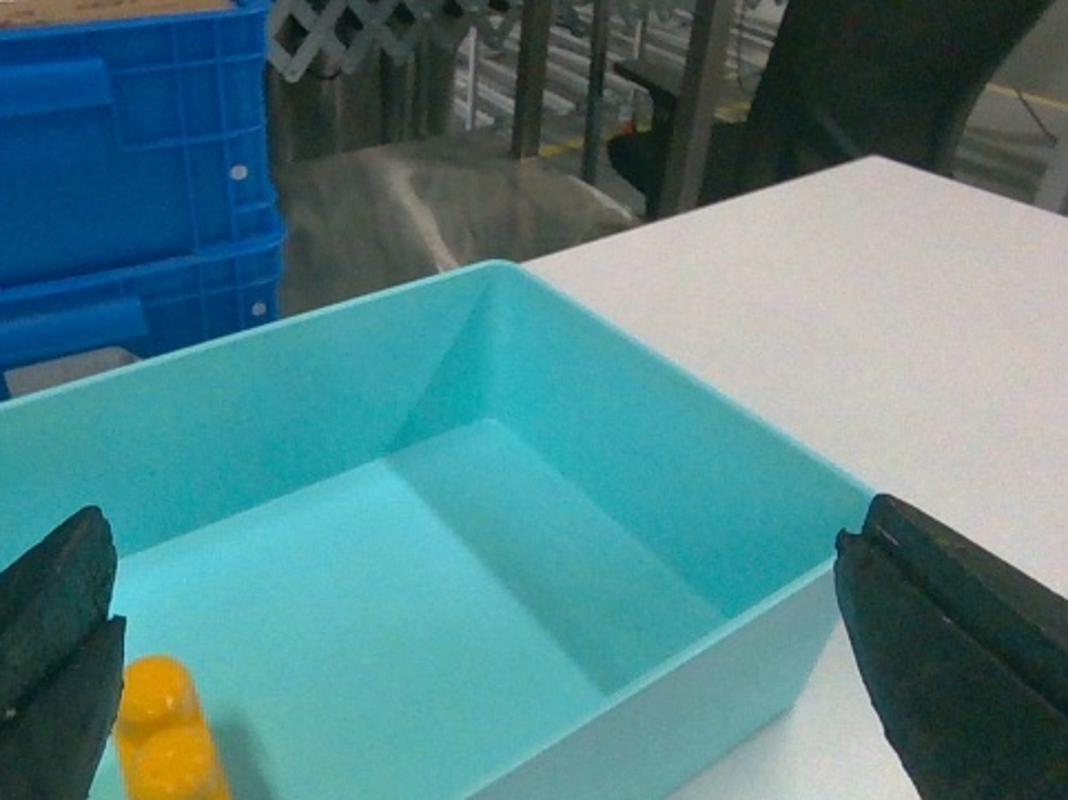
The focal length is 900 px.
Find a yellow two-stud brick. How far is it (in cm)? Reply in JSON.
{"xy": [176, 761], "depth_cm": 27.5}
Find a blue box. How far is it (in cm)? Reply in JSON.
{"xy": [193, 373], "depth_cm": 40.8}
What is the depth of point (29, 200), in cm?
54.7
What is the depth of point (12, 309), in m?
0.57
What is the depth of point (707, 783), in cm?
33.5
